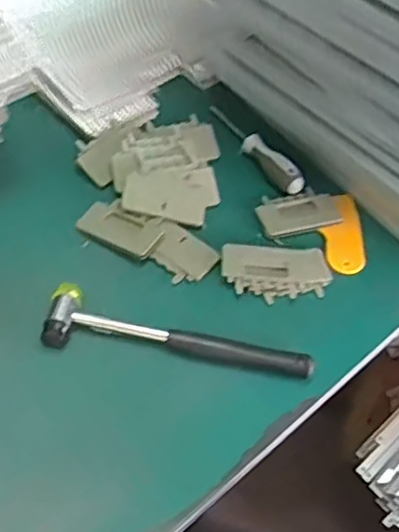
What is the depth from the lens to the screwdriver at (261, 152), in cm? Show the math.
Opposite edges: (213, 106), (301, 193)
Actual span across the view ≈ 14.0 cm
Span in pixels = √((301 - 213)² + (193 - 106)²) = 124 px
Focal length ≈ 670 px
Depth = focal length · actual span / span in pixels = 670 · 14.0 / 124 = 75.6 cm
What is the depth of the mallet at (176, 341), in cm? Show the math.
Opposite edges: (42, 325), (311, 358)
Actual span across the view ≈ 25.3 cm
Span in pixels = √((311 - 42)² + (358 - 325)²) = 271 px
Depth = focal length · actual span / span in pixels = 670 · 25.3 / 271 = 62.5 cm
